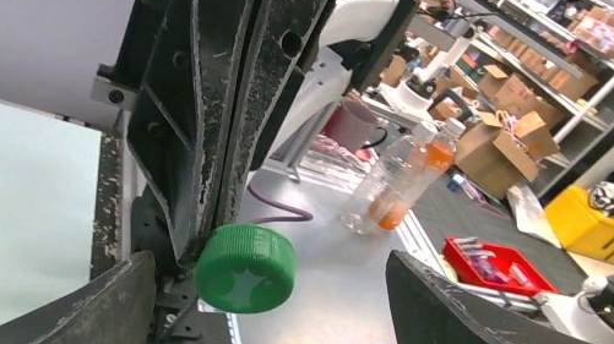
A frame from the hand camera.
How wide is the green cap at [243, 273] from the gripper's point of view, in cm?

2.8

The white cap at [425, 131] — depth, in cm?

71.7

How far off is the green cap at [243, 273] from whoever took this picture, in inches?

5.2

